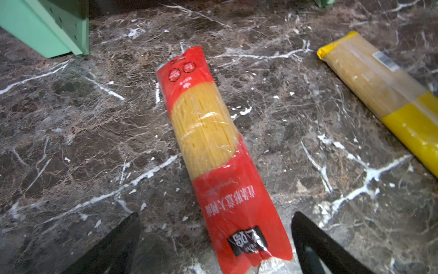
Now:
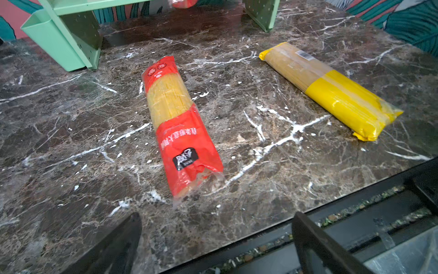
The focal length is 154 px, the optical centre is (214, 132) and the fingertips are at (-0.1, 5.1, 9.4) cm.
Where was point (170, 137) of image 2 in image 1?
[220, 203]
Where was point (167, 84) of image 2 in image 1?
[201, 101]
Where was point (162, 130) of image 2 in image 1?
[204, 184]
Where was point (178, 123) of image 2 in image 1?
[229, 178]
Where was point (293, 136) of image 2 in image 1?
[368, 187]
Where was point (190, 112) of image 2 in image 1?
[242, 158]
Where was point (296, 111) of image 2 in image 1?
[368, 147]
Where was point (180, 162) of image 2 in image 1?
[240, 246]
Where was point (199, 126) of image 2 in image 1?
[255, 180]
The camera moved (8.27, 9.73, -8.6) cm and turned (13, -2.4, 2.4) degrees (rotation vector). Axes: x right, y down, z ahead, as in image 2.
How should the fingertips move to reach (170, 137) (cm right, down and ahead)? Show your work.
In image 1: (220, 203)
Lens distortion: small
Without the rotation = (220, 203) rotated by (-13, 2.4, -2.4) degrees = (232, 251)
Disparity in y = 251 - 137 = 114 px
Pixels from centre = 251 - 132 = 119 px
Depth = (focal length * move down - pixels from centre * move ahead) / disparity = (154 * 9.73 - 119 * (-8.6)) / 114 = (1498.42 - (-1023.4)) / 114 = 2521.82 / 114 = 22.1 cm
Right of the camera = (x - centre x) * depth / focal length = (170 - 214) * 22.1 / 154 = -6.3 cm
Down from the camera = (y - centre y) * depth / focal length = (137 - 132) * 22.1 / 154 = 0.7 cm
From the fingertips = (right, down, depth) - fingertips = (-6.3, 0.7, 22.1) - (-0.1, 5.1, 9.4) = (-6.2, -4.4, 12.7) cm
Would the fingertips close on that exact spot? no
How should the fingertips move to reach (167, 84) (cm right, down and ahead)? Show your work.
In image 1: (201, 101)
Lens distortion: small
Without the rotation = (201, 101) rotated by (-13, 2.4, -2.4) degrees = (207, 137)
Disparity in y = 137 - 84 = 53 px
Pixels from centre = 137 - 132 = 5 px
Depth = (focal length * move down - pixels from centre * move ahead) / disparity = (154 * 9.73 - 5 * (-8.6)) / 53 = (1498.42 - (-43)) / 53 = 1541.42 / 53 = 29.1 cm
Right of the camera ≈ -8.9 cm
Down from the camera ≈ -8.5 cm
From the fingertips = (right, down, depth) - fingertips = (-8.9, -8.5, 29.1) - (-0.1, 5.1, 9.4) = (-8.8, -13.6, 19.7) cm
Would the fingertips close on that exact spot? no
